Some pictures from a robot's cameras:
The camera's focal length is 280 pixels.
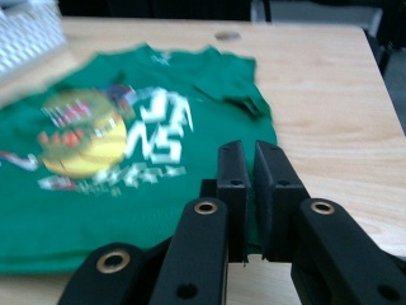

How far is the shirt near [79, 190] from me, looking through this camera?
0.247 meters
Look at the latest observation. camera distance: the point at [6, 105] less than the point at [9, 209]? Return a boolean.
false
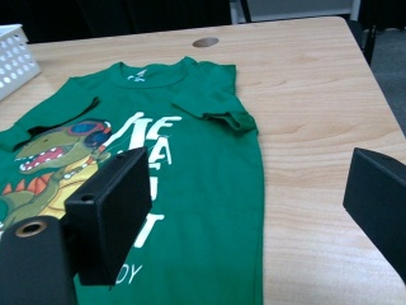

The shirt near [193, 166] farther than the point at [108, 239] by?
0.191 meters
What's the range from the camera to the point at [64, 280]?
0.049 meters
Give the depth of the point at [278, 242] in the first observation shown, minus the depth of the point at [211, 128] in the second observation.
-0.221 meters
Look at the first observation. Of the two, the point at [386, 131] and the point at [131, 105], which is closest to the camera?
the point at [386, 131]
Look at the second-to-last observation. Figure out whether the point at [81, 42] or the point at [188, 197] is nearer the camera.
the point at [188, 197]
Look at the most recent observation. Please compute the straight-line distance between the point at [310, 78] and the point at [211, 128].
0.157 meters
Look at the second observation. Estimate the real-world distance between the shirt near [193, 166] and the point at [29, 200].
0.157 meters
